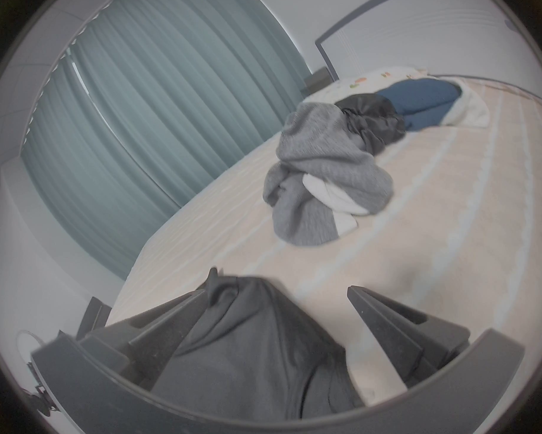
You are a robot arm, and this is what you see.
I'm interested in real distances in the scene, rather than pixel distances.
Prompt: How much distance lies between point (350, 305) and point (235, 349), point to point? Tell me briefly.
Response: Going straight from point (350, 305) to point (235, 349) covers 126 mm.

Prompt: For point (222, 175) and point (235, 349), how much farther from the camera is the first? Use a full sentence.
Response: Point (222, 175) sits deeper in the scene than point (235, 349), by 833 mm.

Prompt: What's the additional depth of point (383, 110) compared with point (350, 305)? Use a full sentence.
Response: The distance from the camera to point (383, 110) exceeds that to point (350, 305) by 97 mm.

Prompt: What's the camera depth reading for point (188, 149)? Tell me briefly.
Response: The image puts point (188, 149) at a depth of 1154 mm.

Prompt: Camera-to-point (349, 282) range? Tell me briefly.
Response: Point (349, 282) is at a depth of 128 mm.

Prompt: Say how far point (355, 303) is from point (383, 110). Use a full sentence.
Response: The direct distance between point (355, 303) and point (383, 110) works out to 326 mm.

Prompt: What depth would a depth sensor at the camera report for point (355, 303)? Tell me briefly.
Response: Point (355, 303) sits 80 mm from the camera.

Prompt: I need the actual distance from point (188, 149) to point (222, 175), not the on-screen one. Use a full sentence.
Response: The direct distance between point (188, 149) and point (222, 175) works out to 541 mm.

